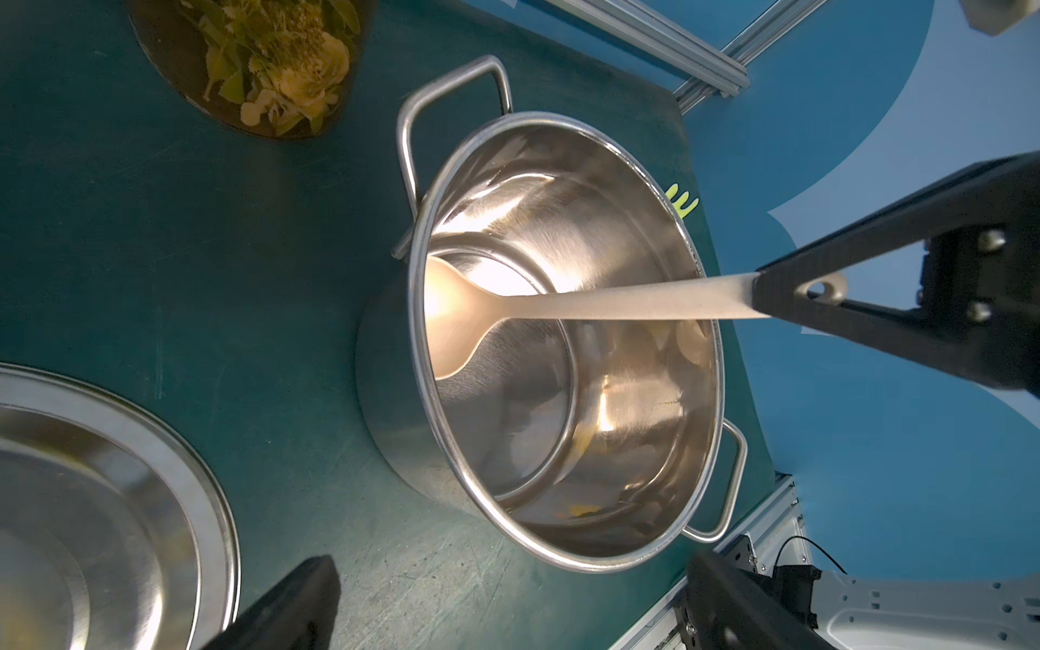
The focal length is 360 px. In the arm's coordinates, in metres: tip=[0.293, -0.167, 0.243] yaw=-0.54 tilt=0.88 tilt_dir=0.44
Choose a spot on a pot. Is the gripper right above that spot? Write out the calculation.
Pot: pixel (565, 439)
Going straight down, the gripper lands at: (349, 474)
Gap right in the picture ≈ 0.216 m
Gap up in the picture ≈ 0.022 m
Picture right, in the arm's axes = (cos(yaw), sin(yaw)) = (cos(-0.54), sin(-0.54)) = (0.858, -0.514)
Picture up, in the arm's axes = (-sin(yaw), cos(yaw)) = (0.514, 0.858)
Move = gap right × picture right + gap up × picture up = 0.216 × (0.858, -0.514) + 0.022 × (0.514, 0.858) = (0.197, -0.092) m
Goal = tip + move = (0.293, -0.167) + (0.197, -0.092) = (0.490, -0.259) m
Distance to move = √(0.197² + (-0.092)²) = 0.217 m
Lined up (within 0.02 m)? 0.217 ≥ 0.02, so no
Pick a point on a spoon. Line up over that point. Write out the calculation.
Spoon: pixel (467, 310)
Going straight down, the gripper lands at: (349, 474)
Gap right in the picture ≈ 0.065 m
Gap up in the picture ≈ 0.118 m
Picture right, in the arm's axes = (cos(yaw), sin(yaw)) = (cos(-0.54), sin(-0.54)) = (0.858, -0.514)
Picture up, in the arm's axes = (-sin(yaw), cos(yaw)) = (0.514, 0.858)
Move = gap right × picture right + gap up × picture up = 0.065 × (0.858, -0.514) + 0.118 × (0.514, 0.858) = (0.116, 0.068) m
Goal = tip + move = (0.293, -0.167) + (0.116, 0.068) = (0.409, -0.099) m
Distance to move = √(0.116² + 0.068²) = 0.134 m
Lined up to begin with (within 0.02 m)? 0.134 ≥ 0.02, so no
